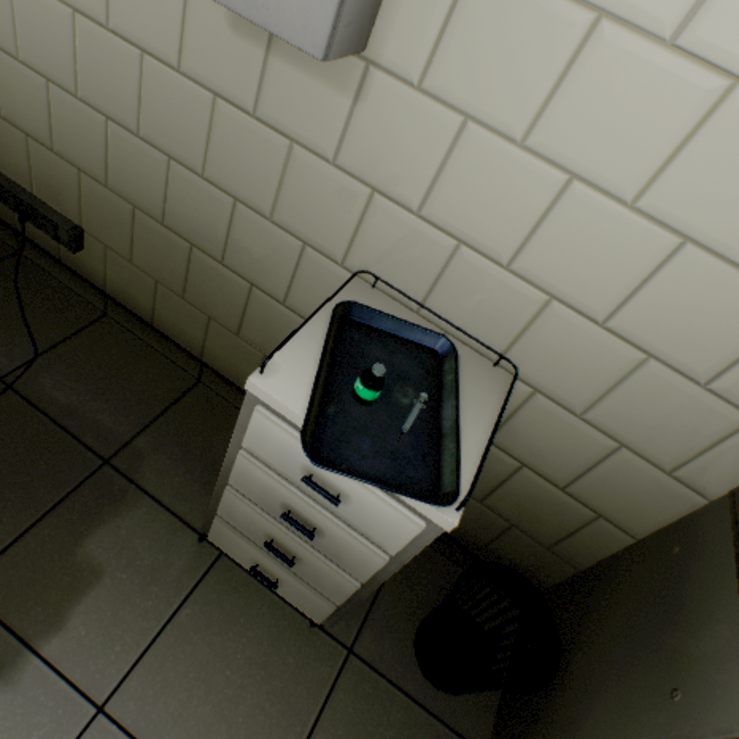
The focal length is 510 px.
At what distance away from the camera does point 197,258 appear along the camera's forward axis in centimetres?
165

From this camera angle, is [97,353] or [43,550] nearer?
[43,550]

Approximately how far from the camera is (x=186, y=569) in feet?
5.15

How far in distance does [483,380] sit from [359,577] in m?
0.57

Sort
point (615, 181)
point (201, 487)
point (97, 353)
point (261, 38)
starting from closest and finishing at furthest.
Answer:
point (615, 181) → point (261, 38) → point (201, 487) → point (97, 353)

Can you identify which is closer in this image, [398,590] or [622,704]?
[622,704]

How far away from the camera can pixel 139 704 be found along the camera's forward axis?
1.33 meters

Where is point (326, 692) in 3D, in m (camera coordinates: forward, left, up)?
(1.52, 0.13, -0.94)

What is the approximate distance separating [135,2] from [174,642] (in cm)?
174

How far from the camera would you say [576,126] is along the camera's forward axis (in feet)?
3.30

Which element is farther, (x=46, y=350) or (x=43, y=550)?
(x=46, y=350)

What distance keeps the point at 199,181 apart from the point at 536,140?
3.13 ft

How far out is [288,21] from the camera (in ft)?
3.00

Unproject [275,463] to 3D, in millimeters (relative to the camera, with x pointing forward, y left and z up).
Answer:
(1153, 218, -210)

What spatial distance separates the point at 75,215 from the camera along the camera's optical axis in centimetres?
180

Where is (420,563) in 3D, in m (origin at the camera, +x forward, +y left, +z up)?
(1.90, -0.17, -0.70)

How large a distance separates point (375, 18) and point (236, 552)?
1428 millimetres

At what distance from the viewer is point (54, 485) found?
5.13 ft

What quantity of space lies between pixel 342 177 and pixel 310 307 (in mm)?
433

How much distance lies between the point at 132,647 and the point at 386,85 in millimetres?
1588

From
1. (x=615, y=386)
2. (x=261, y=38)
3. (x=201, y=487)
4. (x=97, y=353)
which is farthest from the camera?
(x=97, y=353)

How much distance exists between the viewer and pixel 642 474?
1.40 meters

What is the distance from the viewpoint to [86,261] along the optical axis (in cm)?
193
